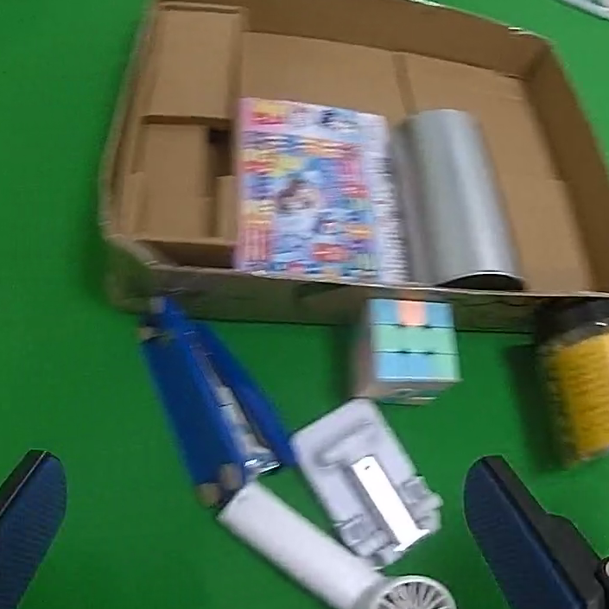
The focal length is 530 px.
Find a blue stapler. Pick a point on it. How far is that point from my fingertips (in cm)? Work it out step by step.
Where the fingertips would meet: at (259, 443), depth ≈ 13.1 cm
Blue stapler: at (228, 431), depth ≈ 29.0 cm
Forward = object depth − fingertip depth = 29.0 − 13.1 = 15.9 cm
Right of the fingertips ≈ -1.7 cm
Down from the fingertips ≈ 3.6 cm
Total distance = √(forward² + right² + down²) = √(15.9² + (-1.7)² + 3.6²) = 16.4 cm
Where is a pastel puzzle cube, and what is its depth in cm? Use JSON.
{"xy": [406, 341], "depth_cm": 31.3}
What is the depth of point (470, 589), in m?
0.29
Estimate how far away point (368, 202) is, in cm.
37.2
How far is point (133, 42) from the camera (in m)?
0.48
